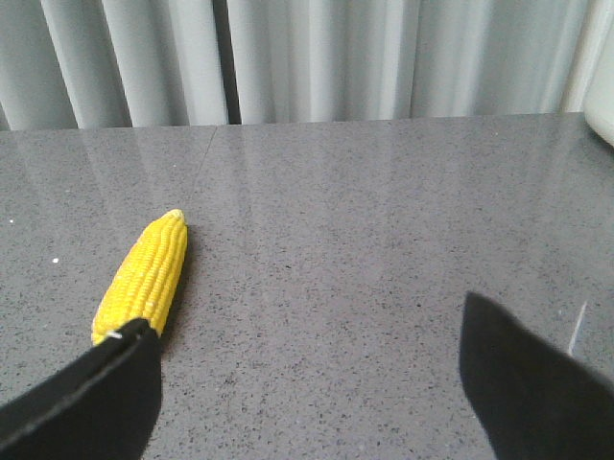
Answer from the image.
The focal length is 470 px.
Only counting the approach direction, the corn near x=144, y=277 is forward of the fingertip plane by 9 in.
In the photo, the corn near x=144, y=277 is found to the left of the gripper.
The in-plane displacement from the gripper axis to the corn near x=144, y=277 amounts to 5 in to the left and 4 in down.
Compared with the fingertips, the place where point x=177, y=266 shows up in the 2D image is higher.
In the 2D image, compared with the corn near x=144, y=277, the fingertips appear lower.
